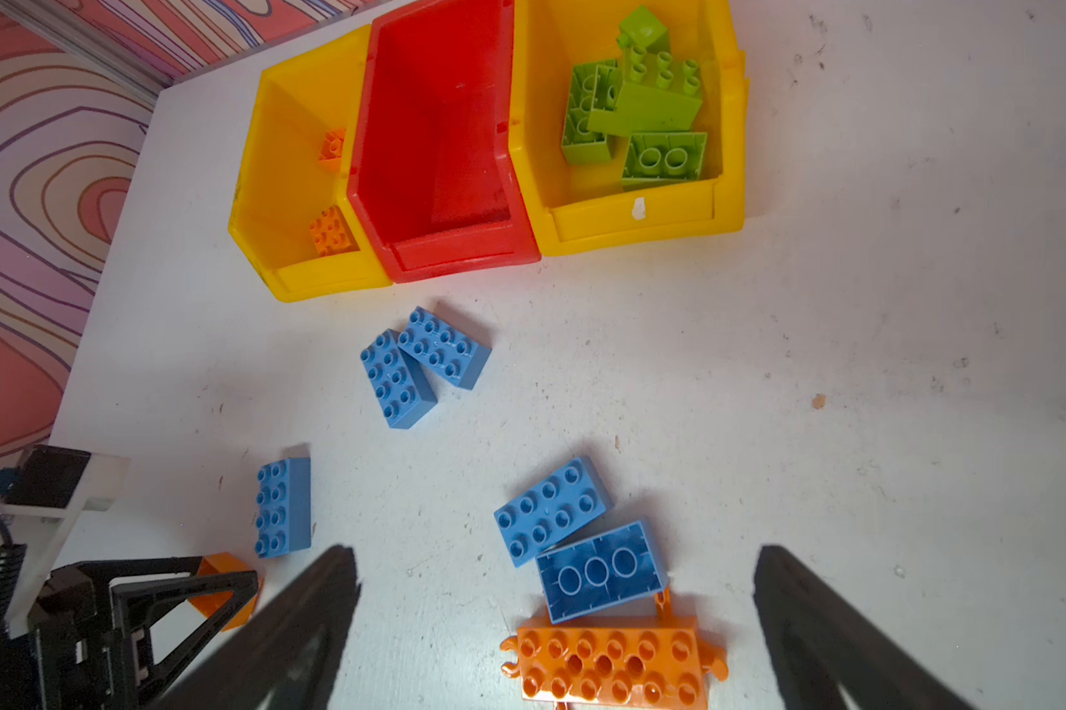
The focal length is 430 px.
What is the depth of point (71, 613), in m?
0.232
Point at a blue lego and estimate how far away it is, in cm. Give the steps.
Pixel: (568, 500)
Opposite edges: (504, 541), (599, 479)
Apparent size = √((599 - 504)² + (541 - 479)²) = 113 px
Actual size ≈ 6.6 cm
Distance = focal length × actual size / apparent size = 430 × 6.6 / 113 = 25.1 cm
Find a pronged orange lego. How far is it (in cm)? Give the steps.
Pixel: (627, 663)
Opposite edges: (501, 649), (722, 649)
Apparent size = 722 - 501 = 221 px
Actual size ≈ 12.0 cm
Distance = focal length × actual size / apparent size = 430 × 12.0 / 221 = 23.3 cm
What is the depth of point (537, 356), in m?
0.297
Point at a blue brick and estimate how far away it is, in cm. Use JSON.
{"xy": [605, 570], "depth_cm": 22.7}
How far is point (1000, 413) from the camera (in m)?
0.204
